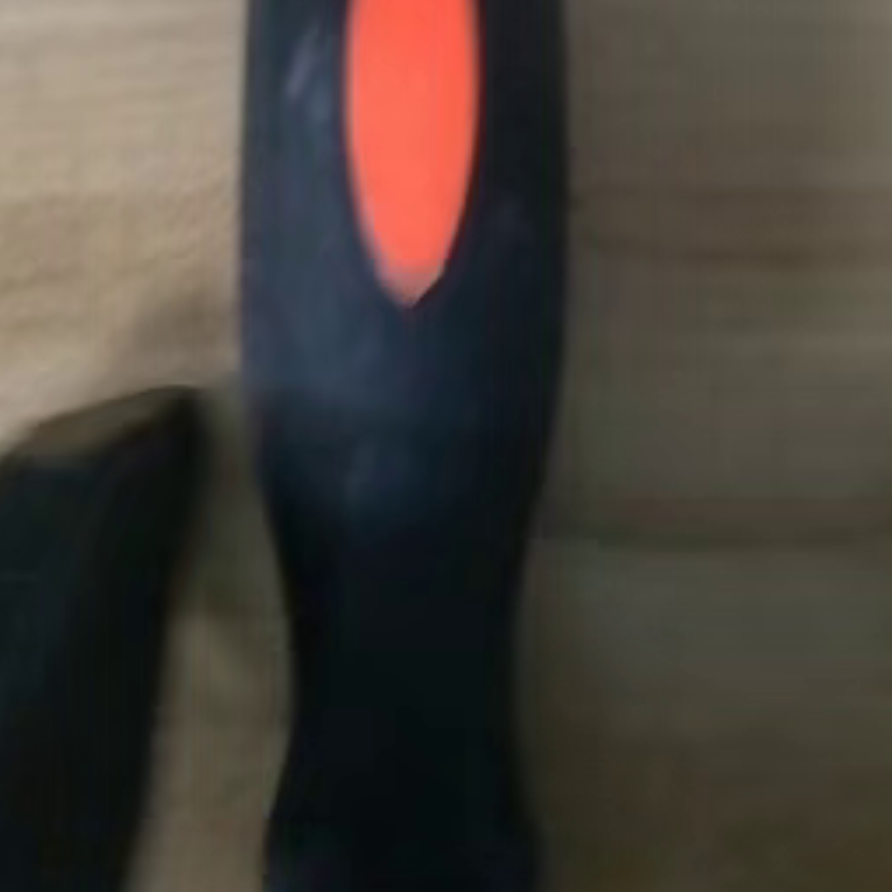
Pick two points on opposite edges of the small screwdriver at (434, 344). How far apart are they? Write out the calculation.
Real size ≈ 2.2 cm
Edges: (239, 344), (561, 344)
Size in the image = 561 − 239 = 322 px
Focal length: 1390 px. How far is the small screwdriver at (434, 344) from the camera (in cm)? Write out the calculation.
Distance = focal length × real size / size in the image = 1390 × 2.2 / 322 = 9.5 cm
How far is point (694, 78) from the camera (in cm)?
12.0
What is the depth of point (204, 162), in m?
0.117
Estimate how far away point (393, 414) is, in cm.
9.1
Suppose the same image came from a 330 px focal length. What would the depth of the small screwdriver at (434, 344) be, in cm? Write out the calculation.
Distance = focal length × real size / size in the image = 330 × 2.2 / 322 = 2.3 cm
